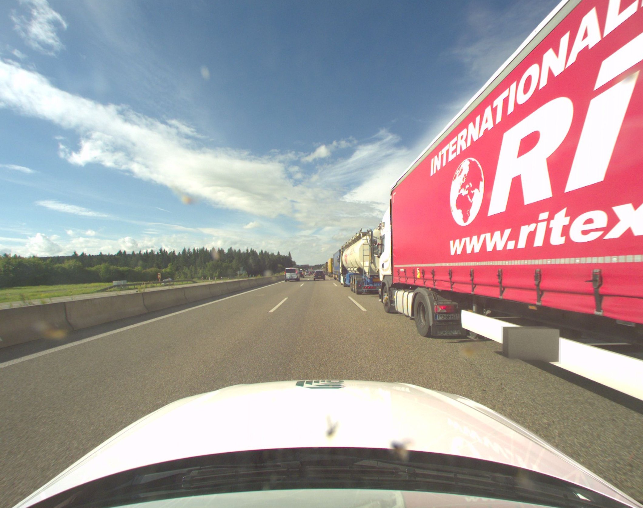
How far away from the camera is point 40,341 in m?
6.54

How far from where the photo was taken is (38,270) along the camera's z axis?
54.5m

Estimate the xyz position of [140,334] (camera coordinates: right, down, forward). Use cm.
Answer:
(-452, 199, 717)

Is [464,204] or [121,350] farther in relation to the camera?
[121,350]

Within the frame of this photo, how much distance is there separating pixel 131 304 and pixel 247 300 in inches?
224

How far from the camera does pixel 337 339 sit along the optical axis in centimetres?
655

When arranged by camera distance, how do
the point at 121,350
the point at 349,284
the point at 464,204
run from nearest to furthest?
the point at 464,204 → the point at 121,350 → the point at 349,284

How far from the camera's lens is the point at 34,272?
175 feet

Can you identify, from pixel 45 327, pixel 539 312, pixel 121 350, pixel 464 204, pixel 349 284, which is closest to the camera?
pixel 539 312

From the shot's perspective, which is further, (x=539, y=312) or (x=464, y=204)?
(x=464, y=204)

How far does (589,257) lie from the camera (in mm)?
2593

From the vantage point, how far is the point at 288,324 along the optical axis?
8219 millimetres

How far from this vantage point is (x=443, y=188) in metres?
5.47

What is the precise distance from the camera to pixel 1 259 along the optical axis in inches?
2048

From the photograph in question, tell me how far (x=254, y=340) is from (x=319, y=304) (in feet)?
22.8

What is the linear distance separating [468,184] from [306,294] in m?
15.2

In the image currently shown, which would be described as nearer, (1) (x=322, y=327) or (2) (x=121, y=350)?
(2) (x=121, y=350)

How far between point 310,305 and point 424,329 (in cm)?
695

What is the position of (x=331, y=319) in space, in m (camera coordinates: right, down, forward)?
(0.32, 1.99, 8.88)

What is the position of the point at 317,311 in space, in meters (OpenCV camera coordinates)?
(-0.12, 2.12, 10.80)

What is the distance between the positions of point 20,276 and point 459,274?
73.4 m

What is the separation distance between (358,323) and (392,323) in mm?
928

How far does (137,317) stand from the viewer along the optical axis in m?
10.00
